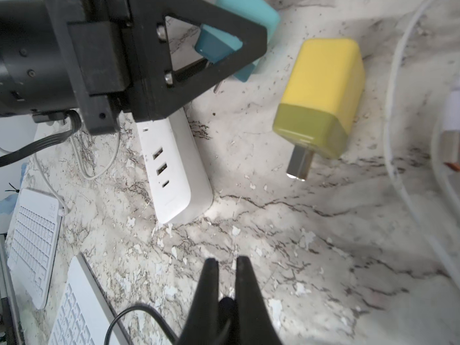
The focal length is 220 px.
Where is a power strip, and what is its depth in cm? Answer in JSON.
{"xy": [180, 189], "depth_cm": 15.9}
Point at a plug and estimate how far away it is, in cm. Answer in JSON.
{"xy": [457, 127], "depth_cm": 8.6}
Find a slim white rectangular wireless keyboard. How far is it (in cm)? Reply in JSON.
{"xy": [33, 246], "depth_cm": 38.7}
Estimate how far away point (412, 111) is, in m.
0.108
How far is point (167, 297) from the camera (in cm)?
18.3
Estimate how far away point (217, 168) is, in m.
0.174
